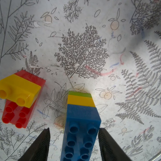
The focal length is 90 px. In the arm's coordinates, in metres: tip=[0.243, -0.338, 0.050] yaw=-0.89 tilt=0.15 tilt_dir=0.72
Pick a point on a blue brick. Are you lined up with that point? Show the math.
Blue brick: pixel (82, 125)
Where the gripper would land: (72, 132)
Error right in the image ≈ 0.008 m
Error up in the image ≈ 0.018 m
Image right, in the arm's axes = (cos(yaw), sin(yaw)) = (cos(-0.89), sin(-0.89)) = (0.629, -0.777)
Image up, in the arm's axes = (-sin(yaw), cos(yaw)) = (0.777, 0.629)
Move = error right × image right + error up × image up = 0.008 × (0.629, -0.777) + 0.018 × (0.777, 0.629) = (0.019, 0.005) m
Target = tip + move = (0.243, -0.338) + (0.019, 0.005) = (0.262, -0.333) m
Length of the move = √(0.019² + 0.005²) = 0.01965 m
Lined up (within 0.02 m)? 0.01965 < 0.02, so yes
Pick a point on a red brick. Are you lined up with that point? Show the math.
Red brick: pixel (17, 115)
Where the gripper would land: (72, 132)
Error right in the image ≈ -0.068 m
Error up in the image ≈ 0.005 m
Image right, in the arm's axes = (cos(yaw), sin(yaw)) = (cos(-0.89), sin(-0.89)) = (0.629, -0.777)
Image up, in the arm's axes = (-sin(yaw), cos(yaw)) = (0.777, 0.629)
Move = error right × image right + error up × image up = -0.068 × (0.629, -0.777) + 0.005 × (0.777, 0.629) = (-0.039, 0.056) m
Target = tip + move = (0.243, -0.338) + (-0.039, 0.056) = (0.204, -0.282) m
Length of the move = √((-0.039)² + 0.056²) = 0.068 m
Lined up (within 0.02 m)? 0.068 ≥ 0.02, so no
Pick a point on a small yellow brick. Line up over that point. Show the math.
Small yellow brick: pixel (80, 101)
Where the gripper would land: (72, 132)
Error right in the image ≈ 0.009 m
Error up in the image ≈ 0.025 m
Image right, in the arm's axes = (cos(yaw), sin(yaw)) = (cos(-0.89), sin(-0.89)) = (0.629, -0.777)
Image up, in the arm's axes = (-sin(yaw), cos(yaw)) = (0.777, 0.629)
Move = error right × image right + error up × image up = 0.009 × (0.629, -0.777) + 0.025 × (0.777, 0.629) = (0.025, 0.009) m
Target = tip + move = (0.243, -0.338) + (0.025, 0.009) = (0.268, -0.329) m
Length of the move = √(0.025² + 0.009²) = 0.027 m
Lined up before the move (within 0.02 m)? 0.027 ≥ 0.02, so no
